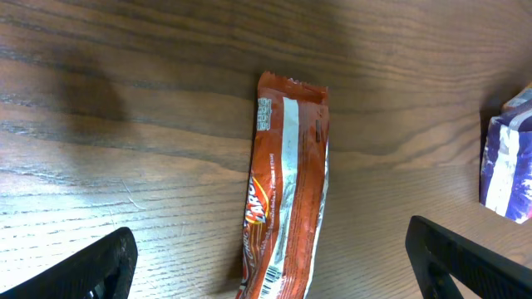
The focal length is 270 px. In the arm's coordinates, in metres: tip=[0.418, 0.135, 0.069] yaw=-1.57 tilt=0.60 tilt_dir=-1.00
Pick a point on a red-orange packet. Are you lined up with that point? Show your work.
Red-orange packet: pixel (288, 177)
Going straight down, the gripper lands at: (200, 193)
Gap right in the picture ~ 0.042 m
Gap up in the picture ~ 0.012 m
Picture right, in the arm's axes = (cos(yaw), sin(yaw)) = (cos(-1.57), sin(-1.57)) = (0.001, -1.000)
Picture up, in the arm's axes = (-sin(yaw), cos(yaw)) = (1.000, 0.001)
Move = gap right * picture right + gap up * picture up = 0.042 * (0.001, -1.000) + 0.012 * (1.000, 0.001) = (0.012, -0.042) m
Goal = tip + move = (0.418, 0.135) + (0.012, -0.042) = (0.430, 0.093) m
Distance to move = sqrt(0.012**2 + (-0.042)**2) = 0.044 m
Lined up (within 0.02 m)? 0.044 >= 0.02, so no
